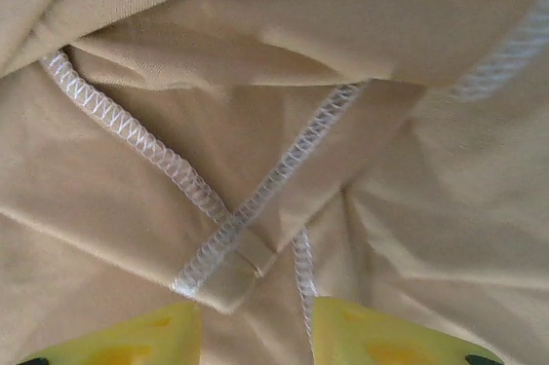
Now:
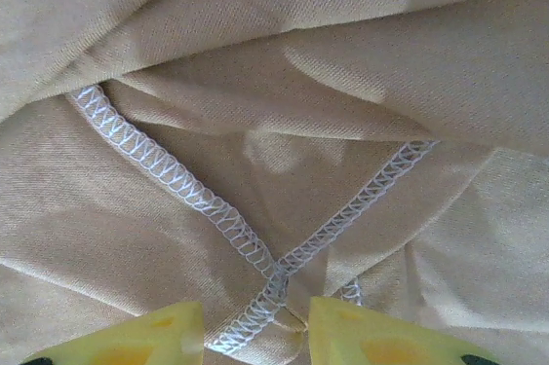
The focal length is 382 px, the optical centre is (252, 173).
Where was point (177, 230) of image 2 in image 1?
[135, 179]
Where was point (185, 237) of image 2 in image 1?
[142, 185]
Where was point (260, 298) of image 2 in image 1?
[211, 241]
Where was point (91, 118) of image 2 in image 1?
[59, 82]
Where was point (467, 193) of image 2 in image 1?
[404, 137]
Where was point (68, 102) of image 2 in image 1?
[43, 69]
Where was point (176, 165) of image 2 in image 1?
[130, 121]
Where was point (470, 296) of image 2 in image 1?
[420, 245]
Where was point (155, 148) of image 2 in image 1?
[112, 106]
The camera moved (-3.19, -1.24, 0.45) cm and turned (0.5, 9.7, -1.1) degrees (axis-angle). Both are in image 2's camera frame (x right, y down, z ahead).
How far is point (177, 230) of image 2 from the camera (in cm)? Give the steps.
Same point in image 1: (135, 179)
Lens distortion: small
Corrected for the turn = (135, 179) rotated by (-0.5, -9.7, 1.1) degrees = (59, 180)
Shift in x = 59 - 177 = -118 px
Pixels from centre = 59 - 252 = -193 px
Depth = (focal length · move right - pixels from centre · move ahead) / shift = (382 · (-3.19) - (-193) · 0.45) / (-118) = (-1218.58 - (-86.85)) / (-118) = -1131.73 / (-118) = 9.6 cm
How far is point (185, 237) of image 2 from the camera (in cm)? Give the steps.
Same point in image 1: (142, 185)
Lens distortion: small
Corrected for the turn = (142, 185) rotated by (-0.5, -9.7, 1.1) degrees = (67, 186)
Shift in x = 67 - 185 = -118 px
Pixels from centre = 67 - 252 = -185 px
Depth = (focal length · move right - pixels from centre · move ahead) / shift = (382 · (-3.19) - (-185) · 0.45) / (-118) = (-1218.58 - (-83.25)) / (-118) = -1135.33 / (-118) = 9.6 cm
